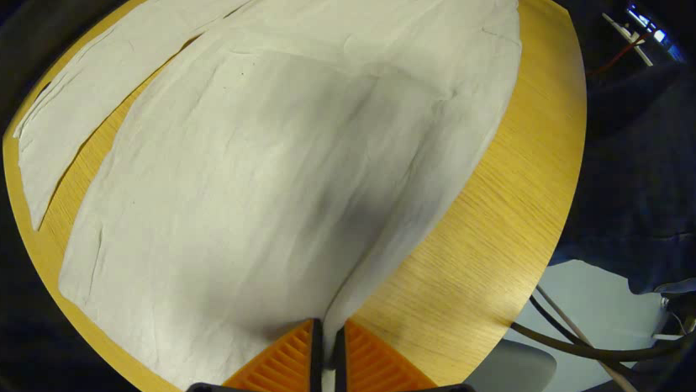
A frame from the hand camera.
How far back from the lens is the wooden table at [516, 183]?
Approximately 14.8 cm.
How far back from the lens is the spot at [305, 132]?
Approximately 14.5 cm.
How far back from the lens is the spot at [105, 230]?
Approximately 12.4 cm.
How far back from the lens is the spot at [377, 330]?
Approximately 12.7 cm.
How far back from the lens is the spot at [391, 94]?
Approximately 15.2 cm.
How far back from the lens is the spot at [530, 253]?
Approximately 14.0 cm.
